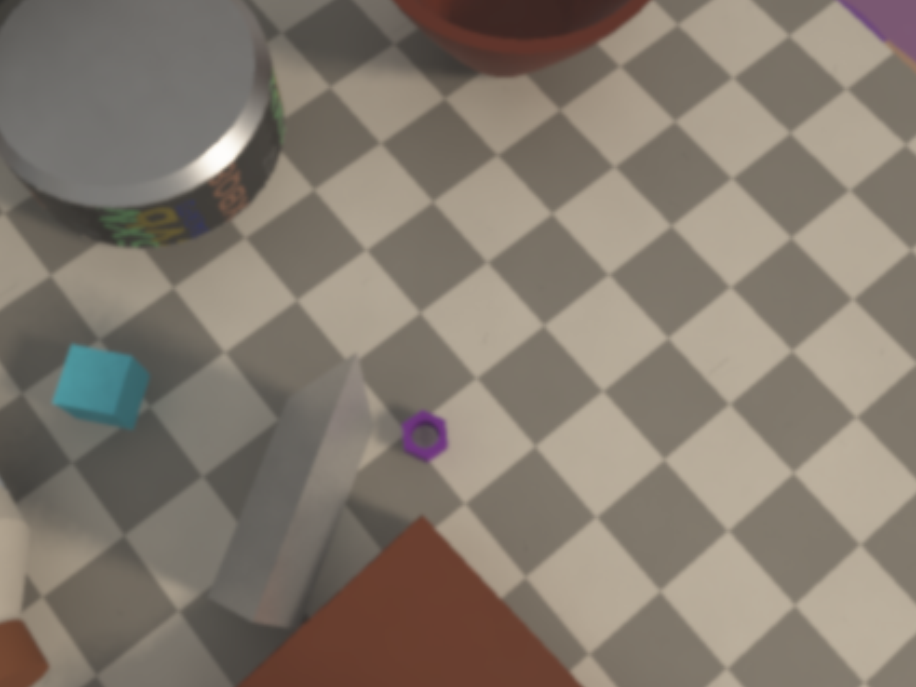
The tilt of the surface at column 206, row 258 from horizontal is 0°.
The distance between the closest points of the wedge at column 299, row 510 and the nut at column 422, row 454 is 9mm.
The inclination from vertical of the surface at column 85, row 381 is 90°.
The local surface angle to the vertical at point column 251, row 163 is 0°.
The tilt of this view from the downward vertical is 20°.
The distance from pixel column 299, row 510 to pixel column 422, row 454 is 69mm.
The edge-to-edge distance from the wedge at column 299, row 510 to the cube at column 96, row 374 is 40mm.
